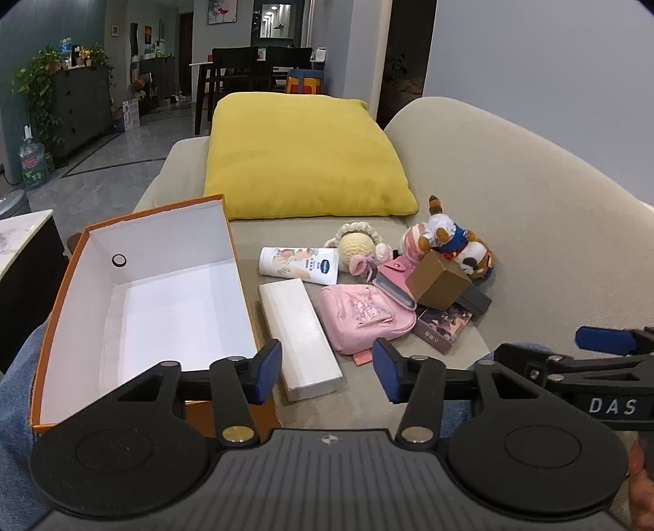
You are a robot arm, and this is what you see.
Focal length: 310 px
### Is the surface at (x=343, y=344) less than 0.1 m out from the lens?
no

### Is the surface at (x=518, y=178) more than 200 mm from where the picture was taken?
yes

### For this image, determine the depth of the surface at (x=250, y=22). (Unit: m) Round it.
2.97

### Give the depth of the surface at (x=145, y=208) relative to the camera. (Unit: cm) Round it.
61

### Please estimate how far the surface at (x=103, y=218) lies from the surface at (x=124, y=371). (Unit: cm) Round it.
145

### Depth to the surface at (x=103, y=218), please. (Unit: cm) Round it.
124

